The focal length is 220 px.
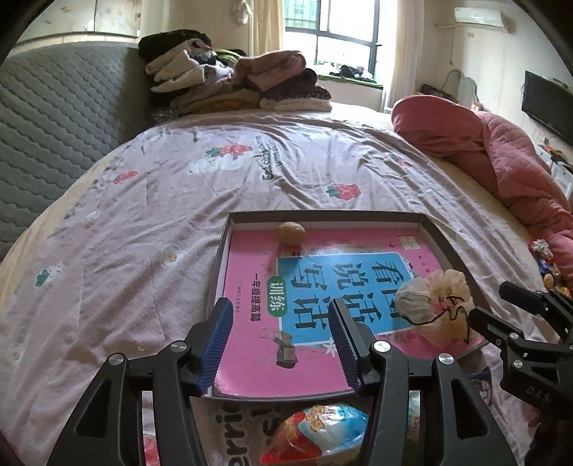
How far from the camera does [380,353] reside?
6.9cm

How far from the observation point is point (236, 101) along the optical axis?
101.2 centimetres

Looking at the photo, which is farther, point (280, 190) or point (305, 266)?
point (280, 190)

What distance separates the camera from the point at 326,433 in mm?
89

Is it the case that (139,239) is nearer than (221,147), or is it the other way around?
(139,239)

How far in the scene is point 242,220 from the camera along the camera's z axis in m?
0.298

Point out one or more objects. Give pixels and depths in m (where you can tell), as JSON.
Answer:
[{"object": "shallow cardboard box", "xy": [439, 237], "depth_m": 0.279}, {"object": "sheer drawstring pouch", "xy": [437, 305], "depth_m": 0.179}, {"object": "blue-and-red snack packet", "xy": [319, 437]}, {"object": "small brown walnut-like ball", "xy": [292, 233], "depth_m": 0.276}, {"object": "pale strawberry-print sheet", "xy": [141, 221], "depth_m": 0.305}, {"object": "pink book", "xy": [250, 272], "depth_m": 0.250}]

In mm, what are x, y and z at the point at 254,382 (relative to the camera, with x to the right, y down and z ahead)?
(-26, 123, 154)

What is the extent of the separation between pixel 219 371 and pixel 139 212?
0.982ft

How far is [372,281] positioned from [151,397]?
263mm

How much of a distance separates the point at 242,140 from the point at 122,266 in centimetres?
46.3

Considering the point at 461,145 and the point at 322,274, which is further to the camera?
the point at 461,145

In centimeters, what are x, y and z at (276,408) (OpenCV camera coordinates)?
(-0.7, 14.1, 14.0)

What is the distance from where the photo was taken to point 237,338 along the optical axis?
0.608 ft

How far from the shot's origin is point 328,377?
16.0 centimetres

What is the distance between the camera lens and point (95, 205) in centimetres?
33.4

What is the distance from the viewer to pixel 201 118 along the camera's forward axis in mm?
750

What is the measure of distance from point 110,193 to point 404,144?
2.690ft
